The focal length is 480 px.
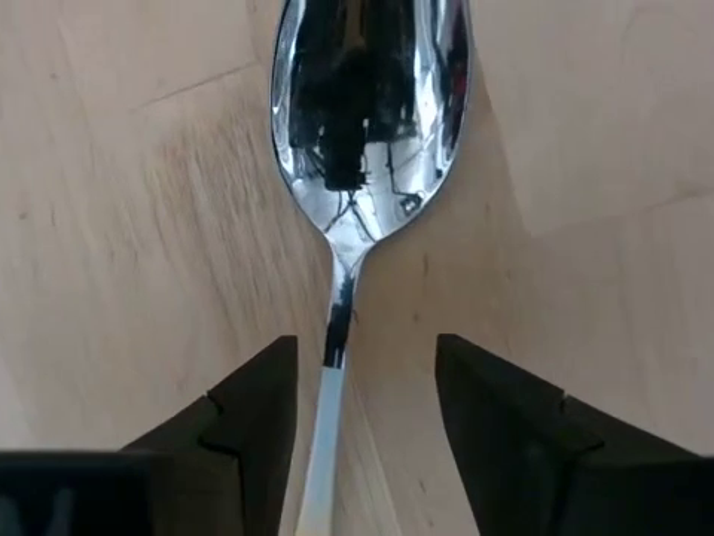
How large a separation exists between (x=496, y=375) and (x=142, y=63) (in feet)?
0.36

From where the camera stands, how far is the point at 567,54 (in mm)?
113

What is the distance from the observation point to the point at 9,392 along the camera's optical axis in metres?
0.13

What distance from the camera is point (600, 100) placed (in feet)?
0.38

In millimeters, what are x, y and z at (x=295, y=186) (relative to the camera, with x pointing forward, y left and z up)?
(105, 14, 18)

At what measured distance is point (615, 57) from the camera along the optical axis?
11.3 cm

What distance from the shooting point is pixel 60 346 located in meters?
0.13

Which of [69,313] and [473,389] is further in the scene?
[69,313]

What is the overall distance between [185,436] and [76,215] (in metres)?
0.09

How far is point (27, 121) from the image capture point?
0.12 meters

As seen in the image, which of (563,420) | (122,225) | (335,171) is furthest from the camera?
(122,225)

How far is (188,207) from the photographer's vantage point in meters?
0.12

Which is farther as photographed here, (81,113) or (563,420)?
(81,113)

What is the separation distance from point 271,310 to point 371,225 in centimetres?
3.7

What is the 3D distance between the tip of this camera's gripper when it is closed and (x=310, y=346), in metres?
0.02

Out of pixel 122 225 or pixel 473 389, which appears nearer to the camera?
pixel 473 389

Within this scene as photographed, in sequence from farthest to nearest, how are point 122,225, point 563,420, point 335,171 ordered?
1. point 122,225
2. point 335,171
3. point 563,420

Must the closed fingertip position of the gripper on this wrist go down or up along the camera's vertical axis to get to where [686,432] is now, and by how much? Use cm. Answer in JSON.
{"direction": "down", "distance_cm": 2.1}

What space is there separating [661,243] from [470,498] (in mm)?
75

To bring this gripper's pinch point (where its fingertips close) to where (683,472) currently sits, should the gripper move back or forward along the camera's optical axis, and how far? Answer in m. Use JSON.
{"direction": "back", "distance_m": 0.065}

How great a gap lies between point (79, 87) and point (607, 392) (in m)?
0.15

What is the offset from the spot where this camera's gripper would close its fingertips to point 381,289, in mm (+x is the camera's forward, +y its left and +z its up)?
(13, -4, 13)

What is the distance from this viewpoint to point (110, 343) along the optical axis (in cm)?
12.8

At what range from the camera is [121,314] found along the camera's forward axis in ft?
0.41

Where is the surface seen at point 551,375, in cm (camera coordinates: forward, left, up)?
(12.3, -4.8, -2.7)

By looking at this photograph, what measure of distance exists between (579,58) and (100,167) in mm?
120

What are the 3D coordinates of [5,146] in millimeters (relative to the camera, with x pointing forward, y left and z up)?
(122, 95, 33)
